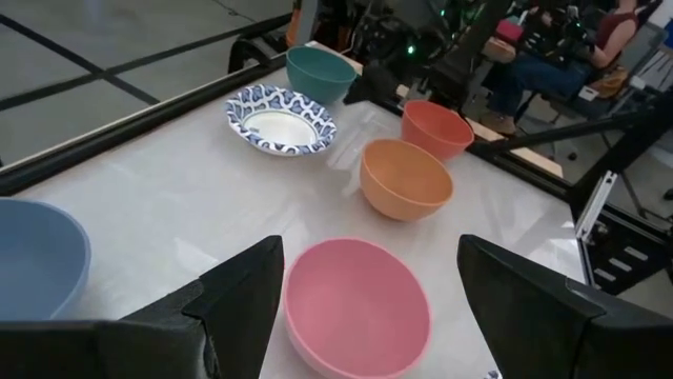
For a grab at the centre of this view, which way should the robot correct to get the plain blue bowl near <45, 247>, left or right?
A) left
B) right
A
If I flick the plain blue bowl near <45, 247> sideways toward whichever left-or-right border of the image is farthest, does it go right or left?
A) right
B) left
A
